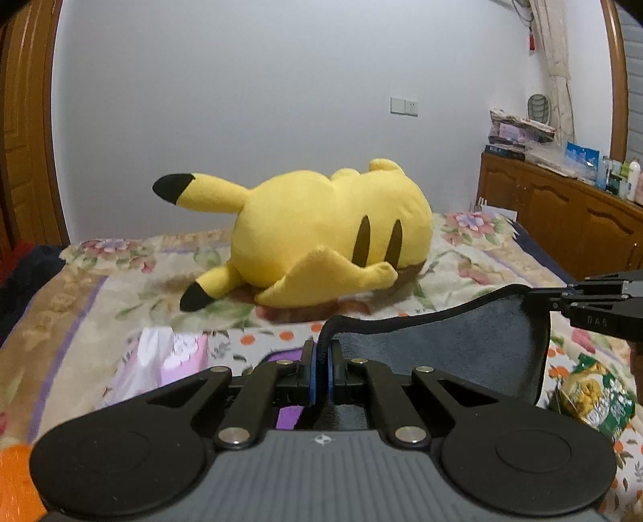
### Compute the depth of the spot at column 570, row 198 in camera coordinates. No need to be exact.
1029 mm

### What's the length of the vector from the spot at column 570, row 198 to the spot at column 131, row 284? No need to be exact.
1707 mm

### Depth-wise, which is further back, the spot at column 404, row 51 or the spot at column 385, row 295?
The spot at column 404, row 51

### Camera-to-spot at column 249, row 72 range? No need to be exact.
1182 mm

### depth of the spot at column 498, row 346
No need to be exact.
222 mm

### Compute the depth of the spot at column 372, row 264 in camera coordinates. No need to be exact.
530 mm

